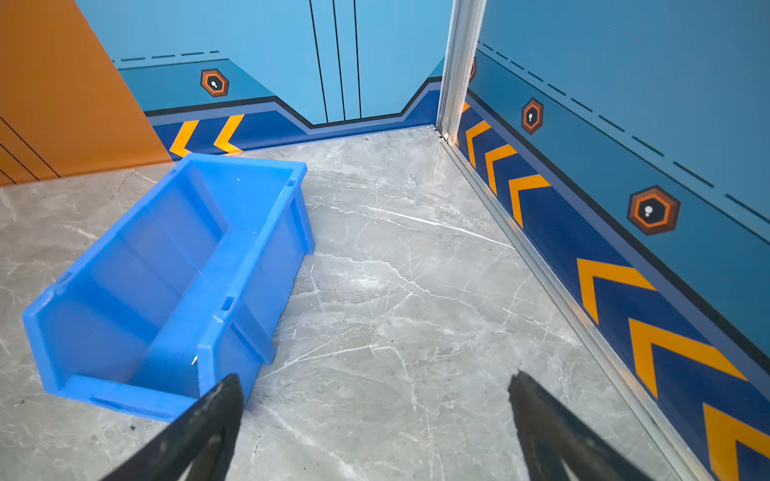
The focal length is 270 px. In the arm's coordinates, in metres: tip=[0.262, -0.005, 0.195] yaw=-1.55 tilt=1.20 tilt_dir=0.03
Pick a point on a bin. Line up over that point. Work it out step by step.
Bin: pixel (159, 314)
Where the gripper would land: (378, 449)
Gap right in the picture ≈ -0.239 m
Gap up in the picture ≈ 0.112 m
Picture right, in the arm's axes = (cos(yaw), sin(yaw)) = (cos(-1.55), sin(-1.55)) = (0.021, -1.000)
Picture up, in the arm's axes = (-sin(yaw), cos(yaw)) = (1.000, 0.021)
Move = gap right · picture right + gap up · picture up = -0.239 · (0.021, -1.000) + 0.112 · (1.000, 0.021) = (0.107, 0.241) m
Target = tip + move = (0.262, -0.005) + (0.107, 0.241) = (0.369, 0.236) m
Distance to move = √(0.107² + 0.241²) = 0.264 m
Lined up before moving (within 0.02 m)? 0.264 ≥ 0.02, so no
